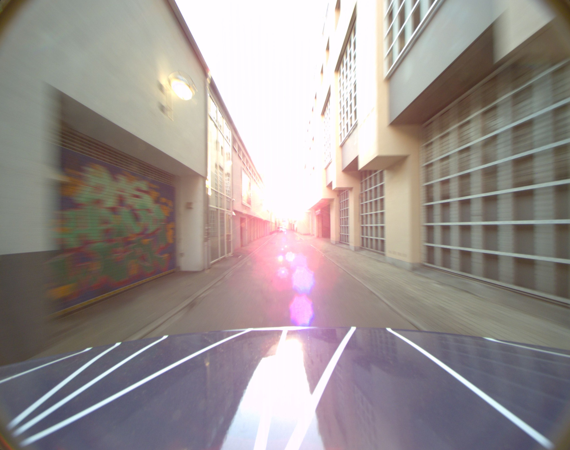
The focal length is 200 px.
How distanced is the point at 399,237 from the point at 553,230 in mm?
3614

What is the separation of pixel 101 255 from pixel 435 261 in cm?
834

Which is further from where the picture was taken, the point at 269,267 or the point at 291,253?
the point at 291,253

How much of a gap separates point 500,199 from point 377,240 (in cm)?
553

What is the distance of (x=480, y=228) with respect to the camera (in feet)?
14.2

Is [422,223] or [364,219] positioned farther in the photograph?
[364,219]

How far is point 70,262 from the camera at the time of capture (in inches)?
143

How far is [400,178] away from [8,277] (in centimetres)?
847

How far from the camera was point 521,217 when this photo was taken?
3.62 metres

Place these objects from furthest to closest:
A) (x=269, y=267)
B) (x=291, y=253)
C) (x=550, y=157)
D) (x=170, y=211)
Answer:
(x=291, y=253), (x=269, y=267), (x=170, y=211), (x=550, y=157)

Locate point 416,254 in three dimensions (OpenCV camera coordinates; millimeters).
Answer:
(4017, 840, 6154)

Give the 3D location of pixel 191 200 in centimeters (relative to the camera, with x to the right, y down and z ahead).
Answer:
(-331, -94, 699)

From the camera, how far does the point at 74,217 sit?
370 centimetres

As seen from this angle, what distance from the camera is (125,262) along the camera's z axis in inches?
189

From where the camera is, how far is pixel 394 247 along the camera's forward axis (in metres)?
7.09

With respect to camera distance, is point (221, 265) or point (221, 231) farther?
point (221, 231)

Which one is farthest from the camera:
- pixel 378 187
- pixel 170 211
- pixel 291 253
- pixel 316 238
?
pixel 316 238

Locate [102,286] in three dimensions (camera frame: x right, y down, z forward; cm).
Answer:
(-386, 125, 421)

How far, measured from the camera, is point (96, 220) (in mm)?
4119

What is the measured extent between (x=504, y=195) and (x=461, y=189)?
3.60 feet

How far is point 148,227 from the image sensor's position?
5.67m

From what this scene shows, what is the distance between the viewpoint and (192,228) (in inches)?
276

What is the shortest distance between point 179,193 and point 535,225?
8838 mm
